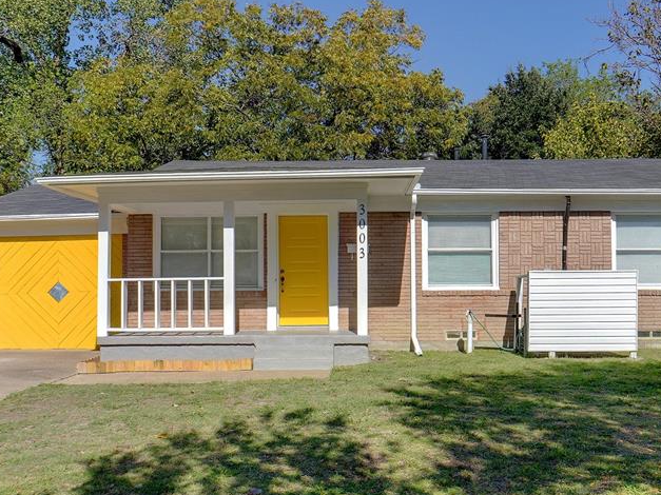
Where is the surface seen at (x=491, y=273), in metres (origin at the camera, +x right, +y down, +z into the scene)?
(2.91, 0.46, 11.77)

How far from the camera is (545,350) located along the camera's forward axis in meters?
10.6

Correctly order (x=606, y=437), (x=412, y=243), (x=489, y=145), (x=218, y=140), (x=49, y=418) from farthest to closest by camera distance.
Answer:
(x=489, y=145)
(x=218, y=140)
(x=412, y=243)
(x=49, y=418)
(x=606, y=437)

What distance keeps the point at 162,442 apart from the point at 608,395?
15.9 feet

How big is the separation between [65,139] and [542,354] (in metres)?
16.2

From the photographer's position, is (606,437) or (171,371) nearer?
(606,437)

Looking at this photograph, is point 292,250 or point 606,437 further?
point 292,250

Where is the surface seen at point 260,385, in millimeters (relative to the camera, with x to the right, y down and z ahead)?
(-884, 1752, 8254)

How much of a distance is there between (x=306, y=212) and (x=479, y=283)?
11.1 feet

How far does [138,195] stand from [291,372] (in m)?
3.72

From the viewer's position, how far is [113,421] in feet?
21.1

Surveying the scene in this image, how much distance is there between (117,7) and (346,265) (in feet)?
68.5

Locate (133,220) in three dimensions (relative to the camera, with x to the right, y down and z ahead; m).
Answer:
(-3.60, -0.49, 11.76)

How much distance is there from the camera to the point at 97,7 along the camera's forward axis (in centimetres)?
2627

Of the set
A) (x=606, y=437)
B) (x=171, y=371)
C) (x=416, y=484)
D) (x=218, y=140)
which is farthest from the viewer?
(x=218, y=140)

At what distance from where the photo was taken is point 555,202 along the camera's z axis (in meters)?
11.7

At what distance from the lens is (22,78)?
24588mm

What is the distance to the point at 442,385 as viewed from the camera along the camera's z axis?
7935 mm

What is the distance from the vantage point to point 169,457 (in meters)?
5.20

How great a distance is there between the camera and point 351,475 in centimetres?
473

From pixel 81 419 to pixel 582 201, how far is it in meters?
9.12

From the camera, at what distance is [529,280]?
10651 millimetres

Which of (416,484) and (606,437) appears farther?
(606,437)
